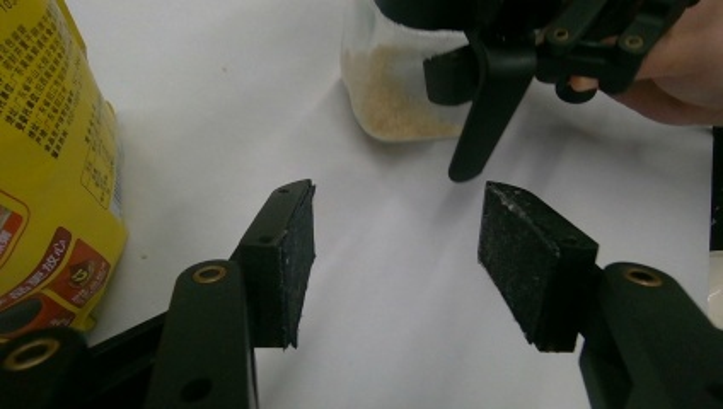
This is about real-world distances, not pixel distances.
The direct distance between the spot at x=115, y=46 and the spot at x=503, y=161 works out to 22 centimetres.
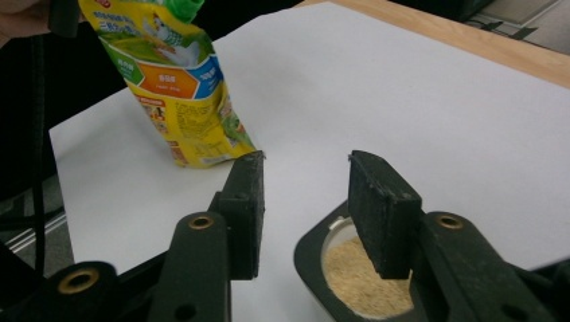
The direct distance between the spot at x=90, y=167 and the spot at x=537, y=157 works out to 49 centimetres.
